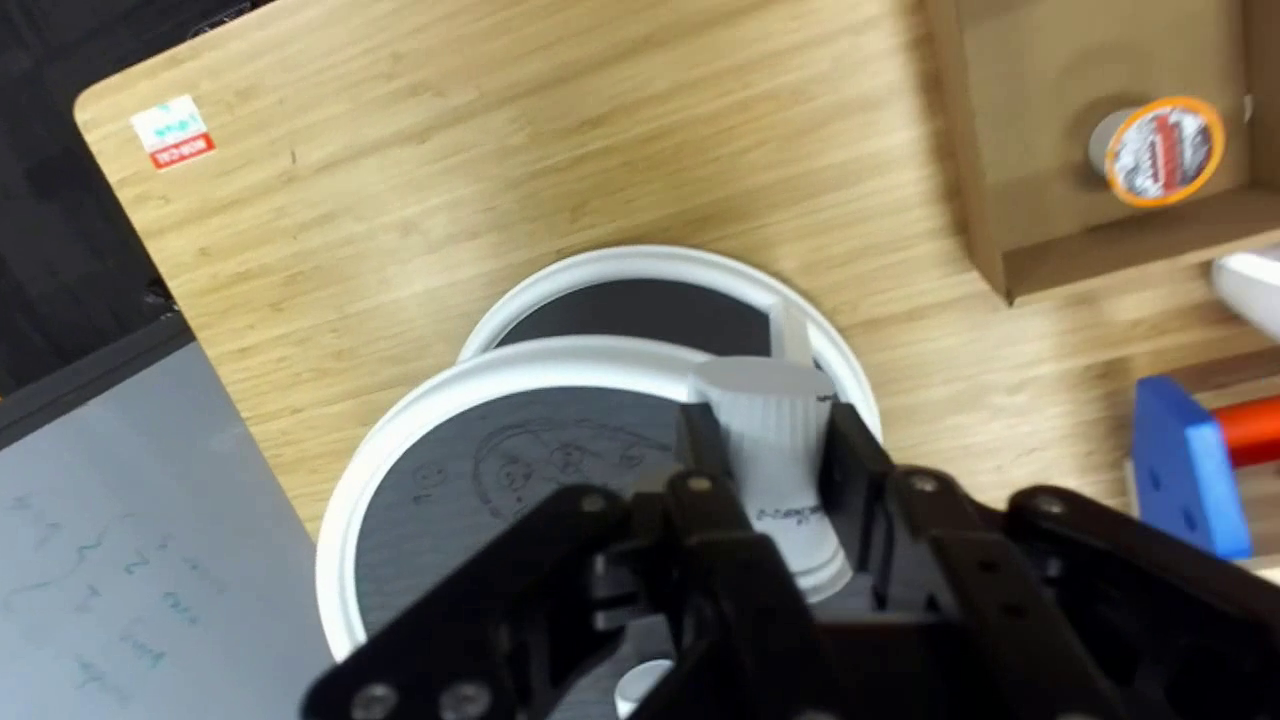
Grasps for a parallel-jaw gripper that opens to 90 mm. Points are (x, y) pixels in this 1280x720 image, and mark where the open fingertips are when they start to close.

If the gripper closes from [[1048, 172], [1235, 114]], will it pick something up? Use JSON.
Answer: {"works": true}

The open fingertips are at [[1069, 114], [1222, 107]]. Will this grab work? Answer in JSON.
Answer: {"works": true}

